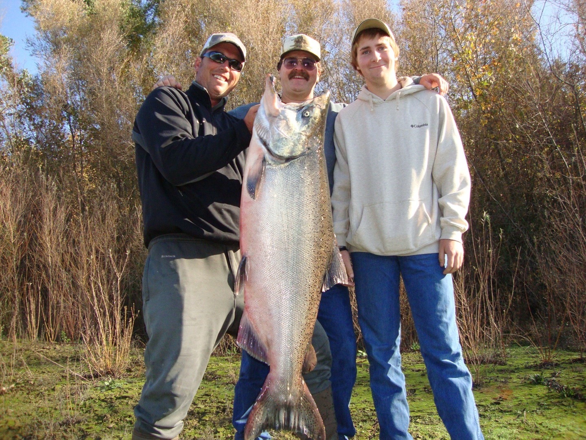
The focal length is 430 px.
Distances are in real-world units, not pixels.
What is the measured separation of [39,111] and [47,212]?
24.2ft

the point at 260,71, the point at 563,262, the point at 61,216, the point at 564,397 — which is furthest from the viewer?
the point at 260,71

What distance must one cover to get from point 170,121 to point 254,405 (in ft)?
5.59

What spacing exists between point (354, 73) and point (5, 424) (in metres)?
11.3

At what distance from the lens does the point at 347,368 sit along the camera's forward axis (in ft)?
9.57

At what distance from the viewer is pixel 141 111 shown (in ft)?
8.77

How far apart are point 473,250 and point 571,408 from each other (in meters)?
4.35

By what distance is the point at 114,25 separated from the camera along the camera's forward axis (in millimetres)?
15016

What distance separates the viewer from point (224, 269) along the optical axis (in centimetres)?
274

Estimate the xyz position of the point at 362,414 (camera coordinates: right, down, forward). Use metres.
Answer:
(0.62, 1.73, 3.84)

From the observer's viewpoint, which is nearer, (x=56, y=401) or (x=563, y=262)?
(x=56, y=401)

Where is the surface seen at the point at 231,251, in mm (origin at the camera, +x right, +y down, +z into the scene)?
(-402, 207, 2832)

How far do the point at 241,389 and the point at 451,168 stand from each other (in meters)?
1.98

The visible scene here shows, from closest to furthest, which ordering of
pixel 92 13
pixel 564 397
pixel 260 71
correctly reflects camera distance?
1. pixel 564 397
2. pixel 260 71
3. pixel 92 13

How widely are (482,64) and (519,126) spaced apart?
7.23 feet

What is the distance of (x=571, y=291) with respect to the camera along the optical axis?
5.16 m

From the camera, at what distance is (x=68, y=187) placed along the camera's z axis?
10.8 metres

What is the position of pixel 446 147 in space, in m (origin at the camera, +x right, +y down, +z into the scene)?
(0.97, -0.46, 2.72)

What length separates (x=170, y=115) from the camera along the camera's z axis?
8.54ft

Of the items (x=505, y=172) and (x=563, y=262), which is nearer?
(x=563, y=262)

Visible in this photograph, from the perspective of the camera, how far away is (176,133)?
8.27ft

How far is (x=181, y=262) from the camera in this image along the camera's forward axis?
2.56 m

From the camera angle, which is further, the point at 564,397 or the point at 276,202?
the point at 564,397
